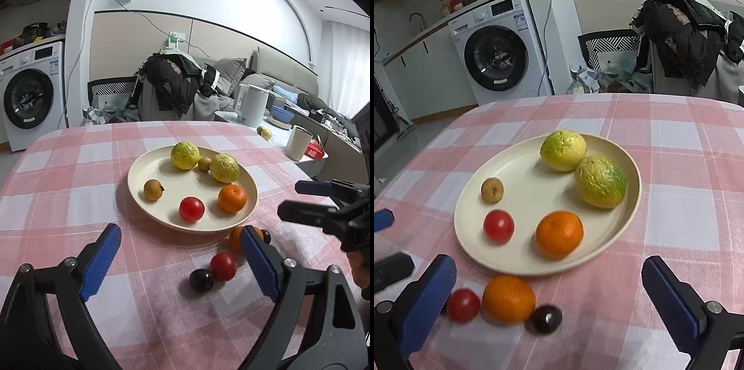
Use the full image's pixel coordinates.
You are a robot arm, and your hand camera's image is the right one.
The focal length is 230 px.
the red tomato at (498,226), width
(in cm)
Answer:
3.0 cm
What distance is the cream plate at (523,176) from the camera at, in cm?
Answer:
28.8 cm
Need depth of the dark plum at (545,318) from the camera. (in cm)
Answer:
14.3 cm
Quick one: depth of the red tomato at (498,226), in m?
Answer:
0.205 m
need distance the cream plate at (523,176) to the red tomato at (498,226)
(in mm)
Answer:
99 mm
